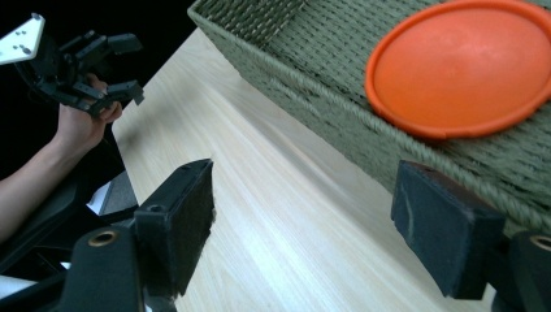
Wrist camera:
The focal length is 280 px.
Between the surface at (502, 216) and the basket located at (364, 122), what's the distance?
[a] 3 centimetres
[b] 5 centimetres
[c] 7 centimetres
[d] 10 centimetres
[d] 10 centimetres
Which of these is closer to the viewer: the surface at (217, 200) or the table located at (272, 215)?
[a] the table located at (272, 215)
[b] the surface at (217, 200)
[a] the table located at (272, 215)
Find which of the basket located at (364, 122) and the surface at (116, 182) lies farther from the camera.
[a] the basket located at (364, 122)
[b] the surface at (116, 182)
[b] the surface at (116, 182)
Measure the table located at (272, 215) to the surface at (422, 113), straight line.
[a] 17 centimetres
[b] 26 centimetres
[c] 40 centimetres
[a] 17 centimetres
